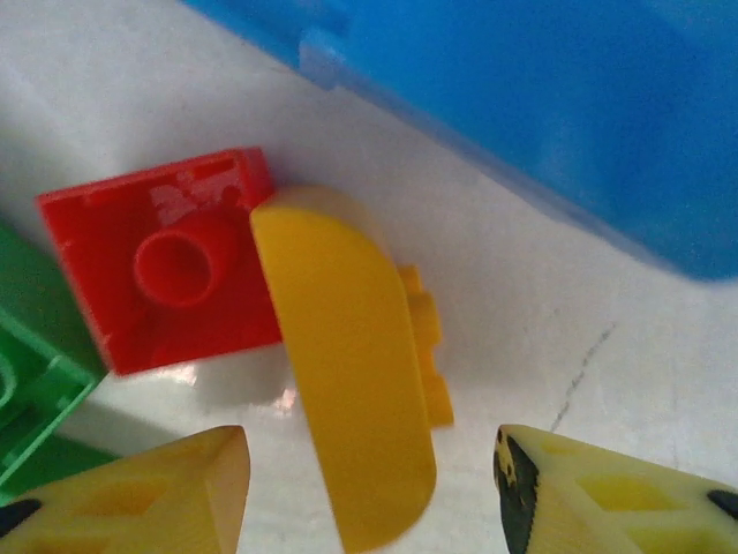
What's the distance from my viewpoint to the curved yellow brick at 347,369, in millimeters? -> 69
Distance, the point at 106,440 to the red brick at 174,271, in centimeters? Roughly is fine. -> 6
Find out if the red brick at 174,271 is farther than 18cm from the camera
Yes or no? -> No.
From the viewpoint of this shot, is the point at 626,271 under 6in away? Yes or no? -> Yes.
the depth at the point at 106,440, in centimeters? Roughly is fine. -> 11
